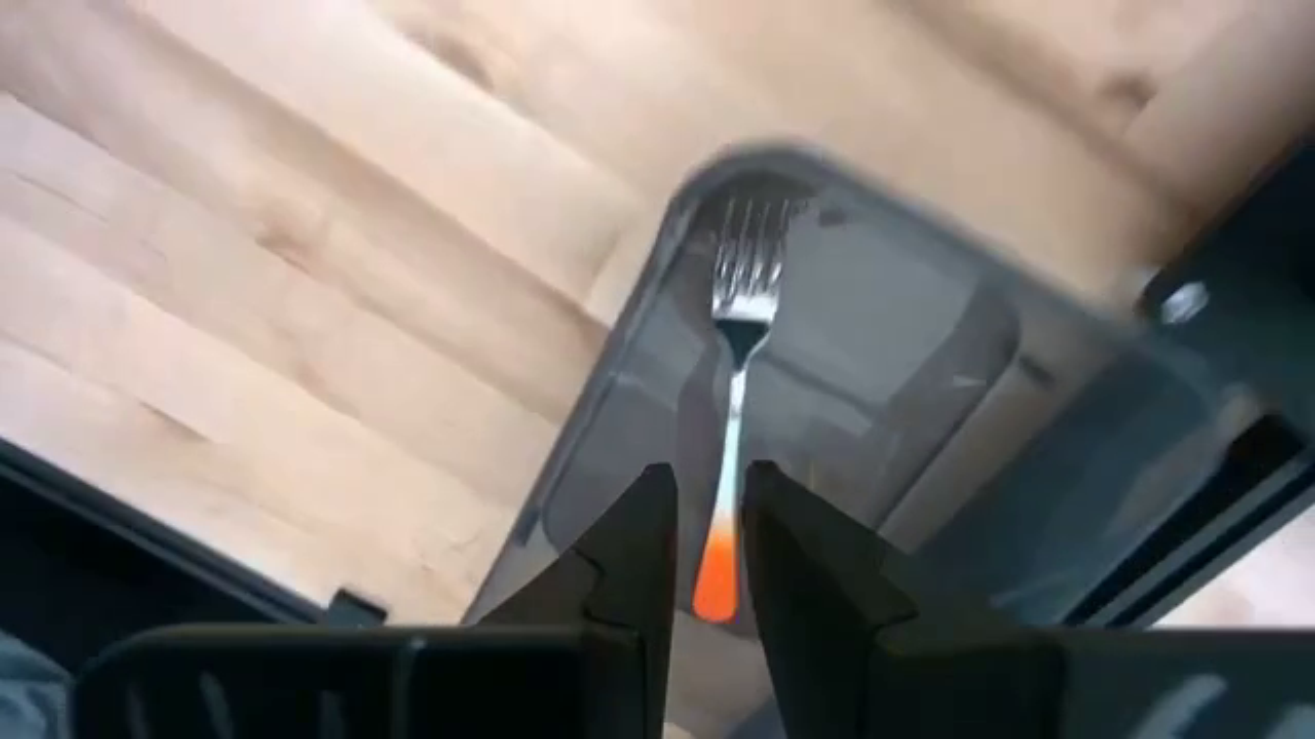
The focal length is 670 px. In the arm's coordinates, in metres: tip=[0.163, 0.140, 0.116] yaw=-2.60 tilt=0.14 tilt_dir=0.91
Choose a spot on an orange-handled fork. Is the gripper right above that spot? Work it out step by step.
Orange-handled fork: at (750, 247)
Spot straight below the gripper: (734, 277)
Gap right in the image ≈ 0.005 m
Gap up in the image ≈ 0.010 m
Image right, in the arm's axes = (cos(yaw), sin(yaw)) = (cos(-2.60), sin(-2.60)) = (-0.857, -0.516)
Image up, in the arm's axes = (-sin(yaw), cos(yaw)) = (0.516, -0.857)
Move = gap right × image right + gap up × image up = 0.005 × (-0.857, -0.516) + 0.010 × (0.516, -0.857) = (0.001, -0.011) m
New position = tip + move = (0.163, 0.140) + (0.001, -0.011) = (0.164, 0.129) m
Distance to move = √(0.001² + (-0.011)²) = 0.011 m
Lined up (within 0.02 m)? 0.011 < 0.02, so yes
